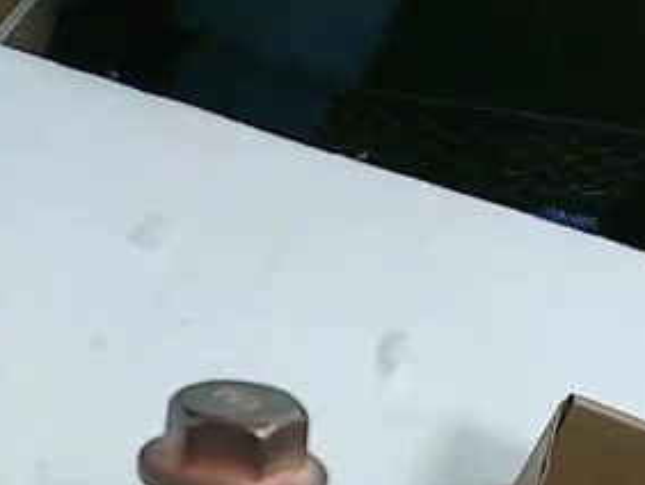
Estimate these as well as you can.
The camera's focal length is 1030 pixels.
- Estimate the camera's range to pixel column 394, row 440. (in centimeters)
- 36.7cm
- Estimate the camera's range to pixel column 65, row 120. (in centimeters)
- 48.2cm
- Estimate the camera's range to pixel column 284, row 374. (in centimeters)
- 38.2cm
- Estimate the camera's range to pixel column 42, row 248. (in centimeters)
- 40.9cm
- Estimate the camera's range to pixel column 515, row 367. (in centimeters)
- 41.3cm
